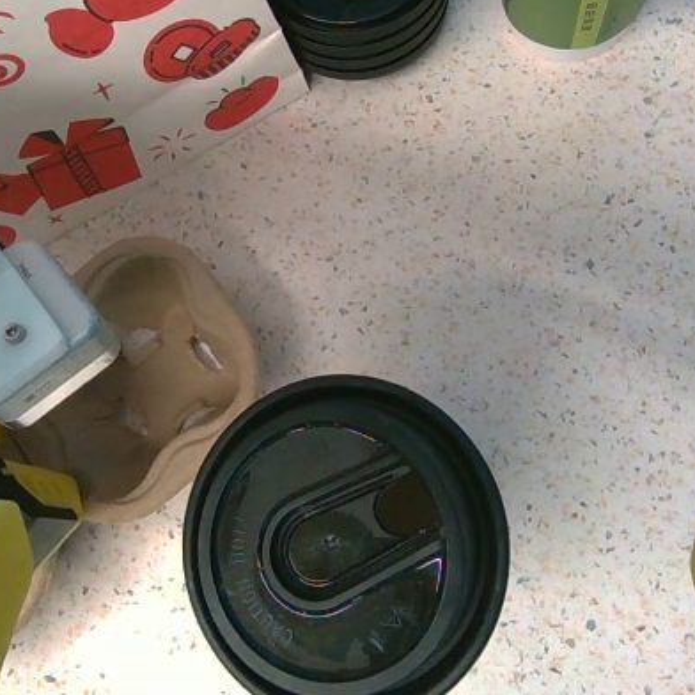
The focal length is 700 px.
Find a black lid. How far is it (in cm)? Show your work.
Position in the image: (348, 525)
Edges: (185, 535), (506, 535)
Span in the image = 506 - 185 = 321 px
Physical span ~ 8.6 cm
Depth = focal length * physical span / span in the image = 700 * 8.6 / 321 = 18.8 cm
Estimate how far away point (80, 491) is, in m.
0.28
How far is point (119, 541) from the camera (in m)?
0.31
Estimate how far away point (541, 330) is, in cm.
29.8
